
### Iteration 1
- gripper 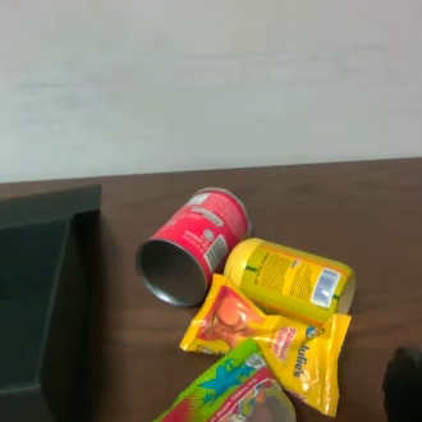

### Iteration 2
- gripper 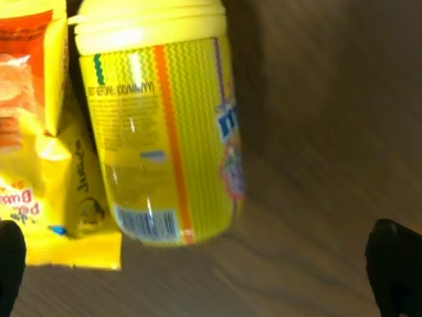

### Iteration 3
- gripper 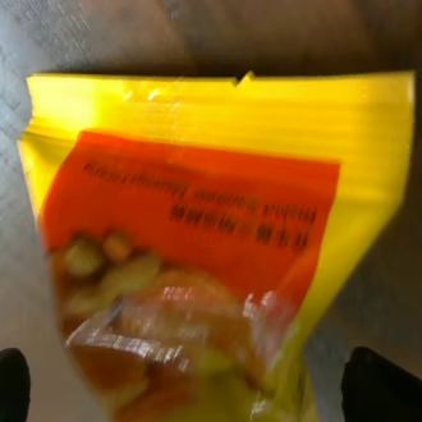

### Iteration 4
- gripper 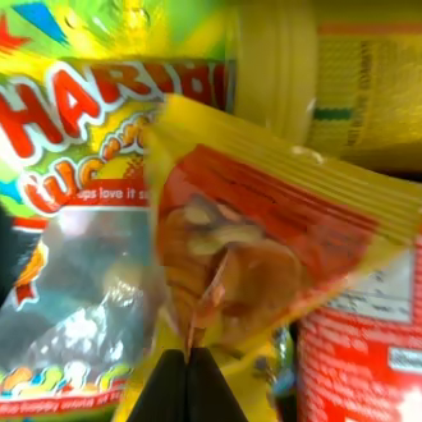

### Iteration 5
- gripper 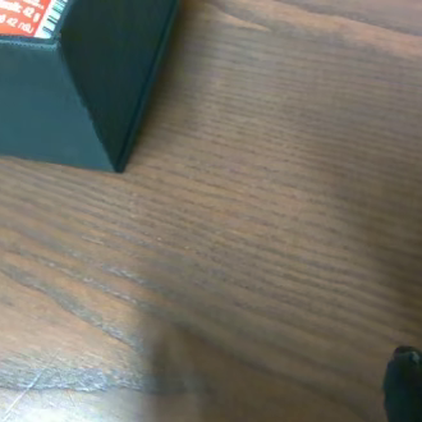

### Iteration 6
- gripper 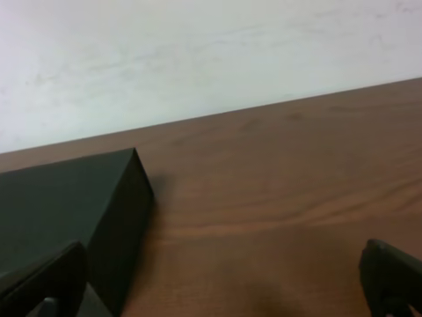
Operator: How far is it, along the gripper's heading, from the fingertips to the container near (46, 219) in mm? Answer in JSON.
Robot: {"answer_mm": 154}
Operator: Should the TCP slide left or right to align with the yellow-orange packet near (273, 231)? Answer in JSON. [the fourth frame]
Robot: {"answer": "right"}
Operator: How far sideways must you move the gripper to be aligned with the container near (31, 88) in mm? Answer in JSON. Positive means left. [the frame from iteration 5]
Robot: {"left_mm": 54}
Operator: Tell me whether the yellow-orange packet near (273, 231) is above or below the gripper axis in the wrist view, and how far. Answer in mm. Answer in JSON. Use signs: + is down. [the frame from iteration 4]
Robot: {"down_mm": -30}
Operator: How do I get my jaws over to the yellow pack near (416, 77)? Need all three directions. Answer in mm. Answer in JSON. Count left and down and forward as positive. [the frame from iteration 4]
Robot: {"left_mm": -63, "down_mm": -62, "forward_mm": 46}
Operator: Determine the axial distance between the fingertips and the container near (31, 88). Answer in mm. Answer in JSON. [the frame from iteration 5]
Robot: {"answer_mm": 83}
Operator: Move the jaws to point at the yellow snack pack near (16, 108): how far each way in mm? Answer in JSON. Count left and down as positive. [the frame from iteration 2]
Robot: {"left_mm": 65, "down_mm": -18}
